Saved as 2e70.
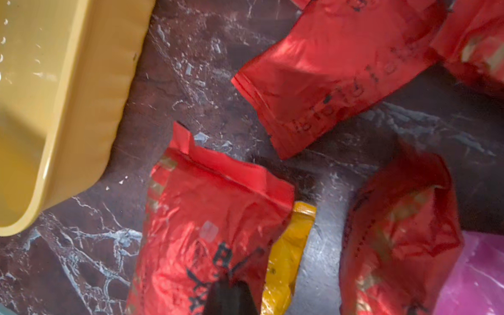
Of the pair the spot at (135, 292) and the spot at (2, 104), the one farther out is the spot at (2, 104).
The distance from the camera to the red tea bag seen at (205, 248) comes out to 0.094 m.
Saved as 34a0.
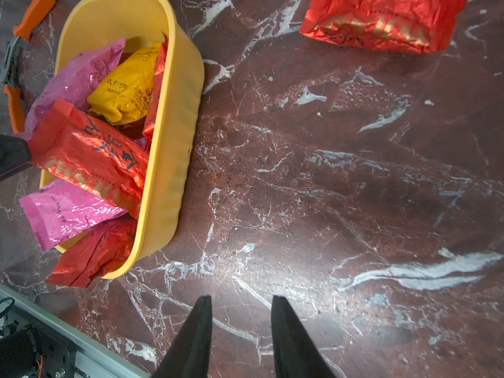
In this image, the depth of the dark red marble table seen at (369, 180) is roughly 0.174 m.
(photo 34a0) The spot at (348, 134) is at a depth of 0.179 m.
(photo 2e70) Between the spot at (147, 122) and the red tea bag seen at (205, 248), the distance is 0.130 m.
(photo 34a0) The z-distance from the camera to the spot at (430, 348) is 0.162 m.
